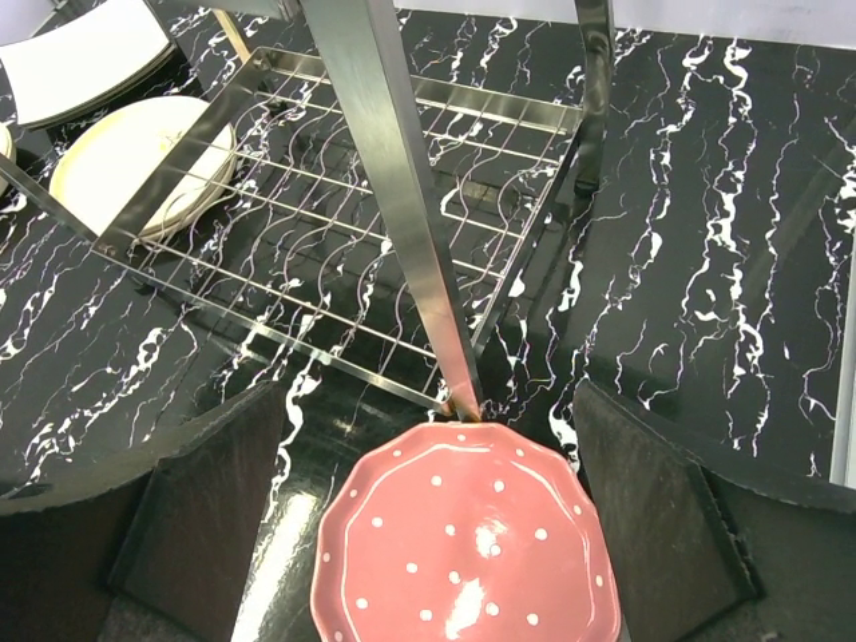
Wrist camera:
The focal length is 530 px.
how far to the pink white-dotted scalloped plate at pixel column 459, row 534 from the fingertips 23.8 centimetres
